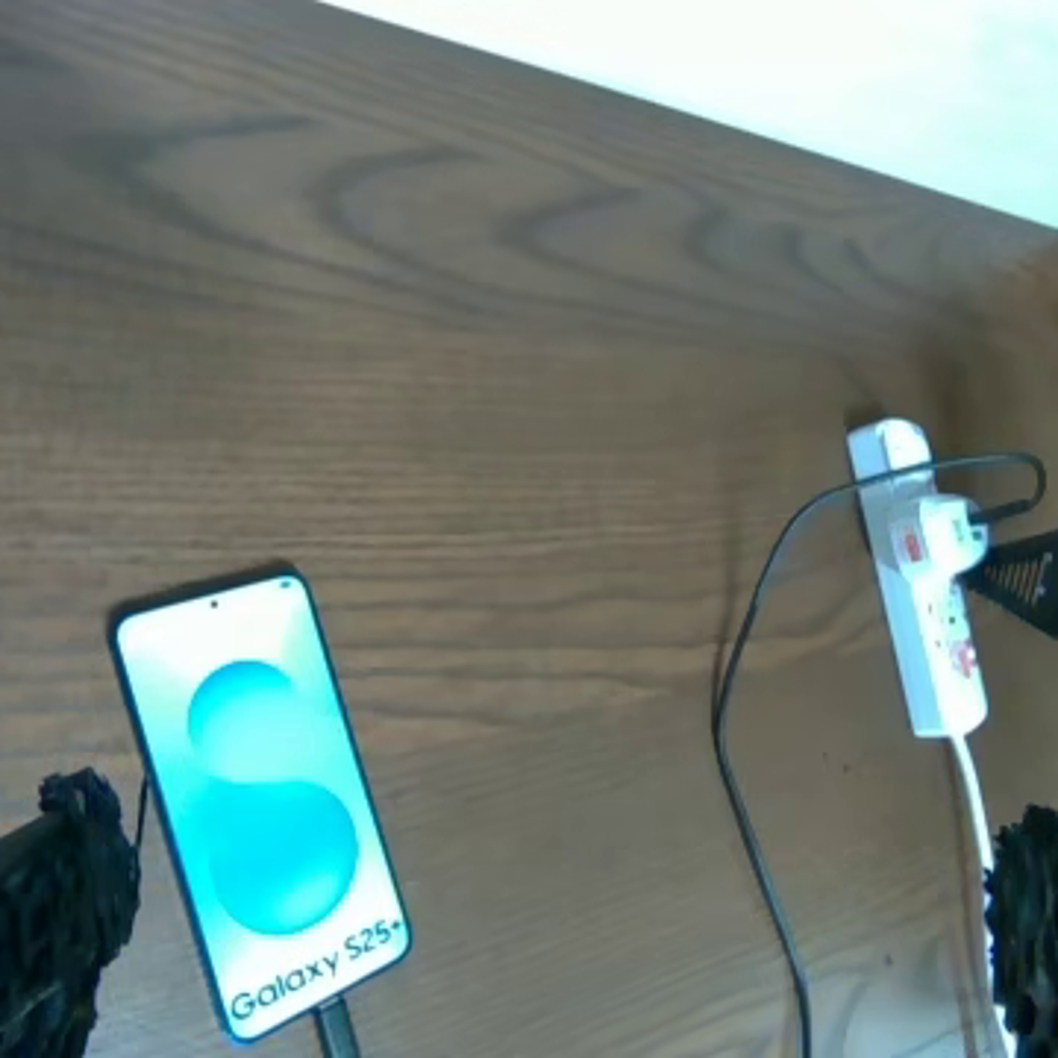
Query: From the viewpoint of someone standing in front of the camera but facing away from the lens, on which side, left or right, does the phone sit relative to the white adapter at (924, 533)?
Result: Left
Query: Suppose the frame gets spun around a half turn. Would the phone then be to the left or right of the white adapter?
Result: Right
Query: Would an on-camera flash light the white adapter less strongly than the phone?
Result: Yes
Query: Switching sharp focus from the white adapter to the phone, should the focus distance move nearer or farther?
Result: Nearer
